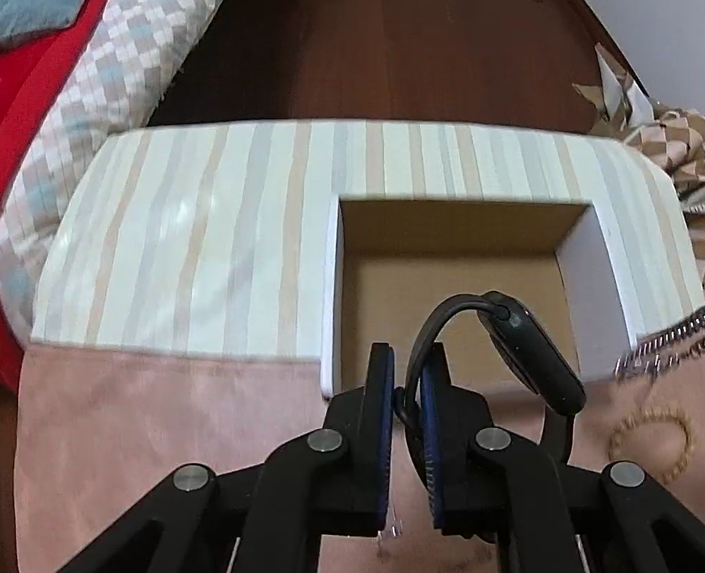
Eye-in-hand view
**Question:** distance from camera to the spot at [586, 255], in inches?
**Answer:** The spot at [586, 255] sits about 10.6 inches away.

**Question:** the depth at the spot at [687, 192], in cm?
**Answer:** Its depth is about 59.2 centimeters.

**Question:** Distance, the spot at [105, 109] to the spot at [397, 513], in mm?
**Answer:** 477 millimeters

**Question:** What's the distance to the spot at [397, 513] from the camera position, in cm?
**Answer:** Close to 25.0 centimeters.

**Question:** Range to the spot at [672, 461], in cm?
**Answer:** The depth is 24.6 centimeters.

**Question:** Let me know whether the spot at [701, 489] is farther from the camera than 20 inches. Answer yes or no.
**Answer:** no

